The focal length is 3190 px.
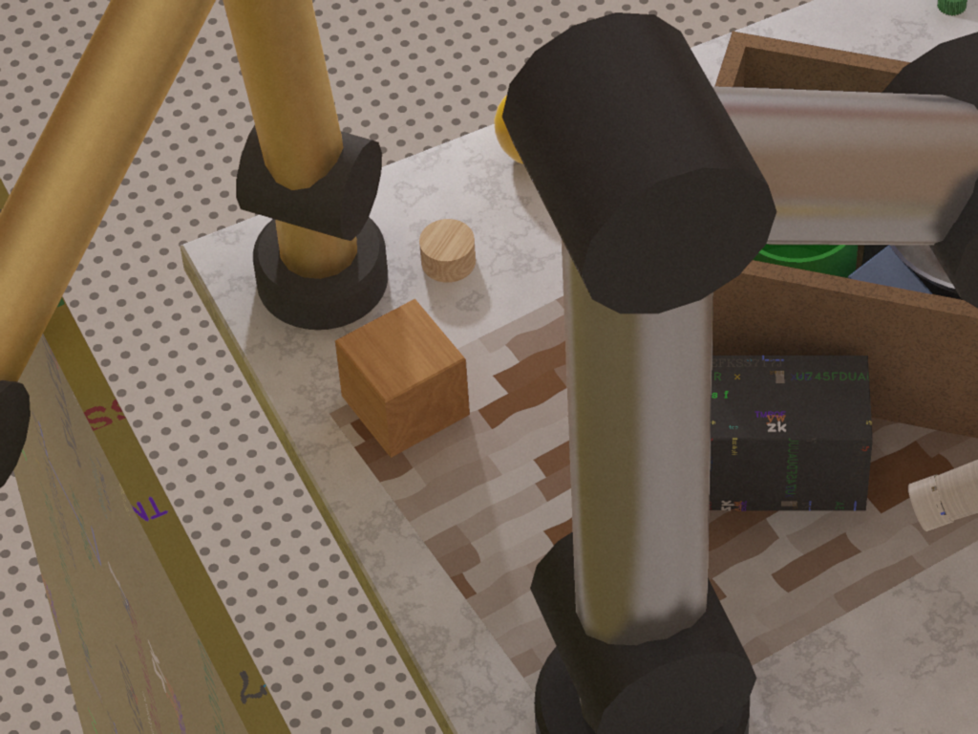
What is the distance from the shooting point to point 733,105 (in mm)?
1512

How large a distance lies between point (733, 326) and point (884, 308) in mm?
106

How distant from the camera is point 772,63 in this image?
2.100 metres

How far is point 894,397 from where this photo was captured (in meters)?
2.031

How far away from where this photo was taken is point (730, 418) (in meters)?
1.963

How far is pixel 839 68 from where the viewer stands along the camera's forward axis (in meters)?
2.086

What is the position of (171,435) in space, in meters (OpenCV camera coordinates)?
(-0.284, 0.061, 2.852)

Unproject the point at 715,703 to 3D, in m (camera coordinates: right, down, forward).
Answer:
(0.129, 0.192, 1.819)

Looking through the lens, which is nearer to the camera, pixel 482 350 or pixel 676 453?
pixel 676 453

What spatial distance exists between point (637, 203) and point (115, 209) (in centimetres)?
162.6

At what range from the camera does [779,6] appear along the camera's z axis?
3148 millimetres

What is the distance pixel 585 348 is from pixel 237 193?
1.686 feet

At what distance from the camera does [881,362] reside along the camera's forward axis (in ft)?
6.587

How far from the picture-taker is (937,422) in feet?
6.692

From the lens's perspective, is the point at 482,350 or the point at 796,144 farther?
the point at 482,350

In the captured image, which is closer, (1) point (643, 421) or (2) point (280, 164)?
(1) point (643, 421)

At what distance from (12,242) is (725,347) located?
1.629 feet
